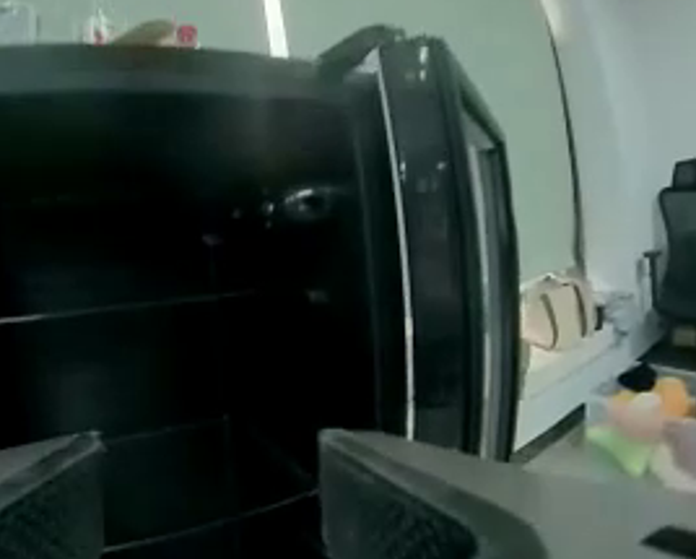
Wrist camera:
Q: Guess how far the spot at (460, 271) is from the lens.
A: approximately 27.5 centimetres
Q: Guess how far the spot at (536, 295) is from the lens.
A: approximately 168.5 centimetres
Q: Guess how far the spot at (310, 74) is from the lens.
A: approximately 26.7 centimetres
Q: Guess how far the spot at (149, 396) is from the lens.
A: approximately 48.7 centimetres
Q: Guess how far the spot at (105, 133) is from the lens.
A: approximately 22.3 centimetres
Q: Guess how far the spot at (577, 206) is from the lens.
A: approximately 220.8 centimetres
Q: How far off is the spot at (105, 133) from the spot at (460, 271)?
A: approximately 26.4 centimetres
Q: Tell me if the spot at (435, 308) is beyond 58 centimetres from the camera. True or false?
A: false
